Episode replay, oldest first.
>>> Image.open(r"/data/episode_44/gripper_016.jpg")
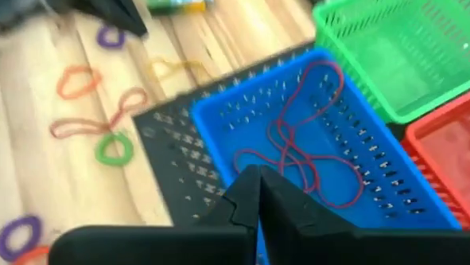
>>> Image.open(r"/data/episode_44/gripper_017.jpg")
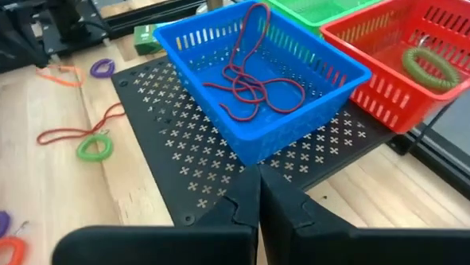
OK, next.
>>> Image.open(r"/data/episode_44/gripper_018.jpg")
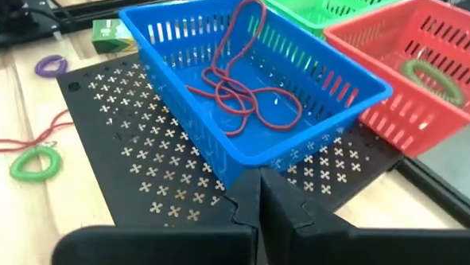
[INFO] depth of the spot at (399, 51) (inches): 10.8
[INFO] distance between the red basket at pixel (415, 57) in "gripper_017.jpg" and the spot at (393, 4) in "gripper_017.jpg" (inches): 2.3
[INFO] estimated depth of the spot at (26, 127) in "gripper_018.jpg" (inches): 13.8
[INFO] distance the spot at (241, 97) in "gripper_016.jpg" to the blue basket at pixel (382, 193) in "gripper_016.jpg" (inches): 5.1
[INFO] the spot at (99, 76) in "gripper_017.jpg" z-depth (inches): 19.7
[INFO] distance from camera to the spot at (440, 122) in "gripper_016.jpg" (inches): 8.3
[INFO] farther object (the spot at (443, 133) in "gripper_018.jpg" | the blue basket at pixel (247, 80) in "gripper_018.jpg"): blue basket at pixel (247, 80) in "gripper_018.jpg"
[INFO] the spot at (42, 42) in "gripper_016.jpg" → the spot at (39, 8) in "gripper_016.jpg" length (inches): 2.8
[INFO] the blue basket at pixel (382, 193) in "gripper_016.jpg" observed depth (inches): 7.7
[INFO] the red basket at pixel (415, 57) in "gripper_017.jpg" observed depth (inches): 10.4
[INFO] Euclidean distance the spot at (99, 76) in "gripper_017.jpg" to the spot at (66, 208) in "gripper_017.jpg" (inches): 10.6
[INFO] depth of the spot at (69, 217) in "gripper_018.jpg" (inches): 10.9
